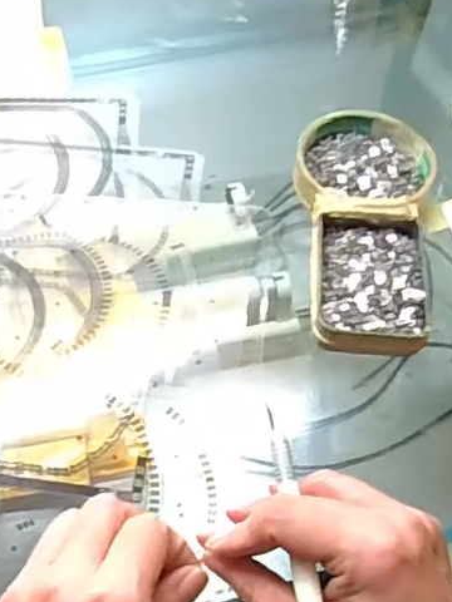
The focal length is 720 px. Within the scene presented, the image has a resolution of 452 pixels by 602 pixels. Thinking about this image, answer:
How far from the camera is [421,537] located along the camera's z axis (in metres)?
0.269

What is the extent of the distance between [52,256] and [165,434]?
125 mm

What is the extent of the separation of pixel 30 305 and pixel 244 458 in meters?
0.137

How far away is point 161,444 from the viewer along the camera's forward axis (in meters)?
0.337

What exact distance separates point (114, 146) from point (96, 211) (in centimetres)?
5.7

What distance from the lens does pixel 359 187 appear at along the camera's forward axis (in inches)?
17.83

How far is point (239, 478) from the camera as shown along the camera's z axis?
335 mm

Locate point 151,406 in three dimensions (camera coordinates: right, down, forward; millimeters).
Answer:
(-36, 52, 344)

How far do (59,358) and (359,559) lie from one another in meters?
0.180

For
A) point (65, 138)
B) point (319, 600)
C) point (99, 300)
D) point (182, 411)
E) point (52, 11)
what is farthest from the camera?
point (52, 11)

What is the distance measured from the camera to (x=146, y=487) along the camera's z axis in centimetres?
32.6

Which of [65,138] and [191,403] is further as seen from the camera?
[65,138]

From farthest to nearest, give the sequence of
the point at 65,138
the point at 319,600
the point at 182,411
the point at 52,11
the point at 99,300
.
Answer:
the point at 52,11, the point at 65,138, the point at 99,300, the point at 182,411, the point at 319,600

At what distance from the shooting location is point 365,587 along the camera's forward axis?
9.84 inches

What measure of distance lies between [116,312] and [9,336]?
0.180 feet

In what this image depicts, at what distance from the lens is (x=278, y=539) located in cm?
26.5

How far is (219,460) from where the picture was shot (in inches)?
13.27

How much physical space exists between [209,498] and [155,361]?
0.073 metres

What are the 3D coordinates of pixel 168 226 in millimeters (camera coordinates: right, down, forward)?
(-32, -40, 412)

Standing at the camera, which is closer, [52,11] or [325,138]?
[325,138]

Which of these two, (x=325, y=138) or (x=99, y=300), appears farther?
(x=325, y=138)

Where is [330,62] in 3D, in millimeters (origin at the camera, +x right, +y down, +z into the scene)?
(119, -266, 866)

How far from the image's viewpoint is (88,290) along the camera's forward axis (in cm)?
38.4
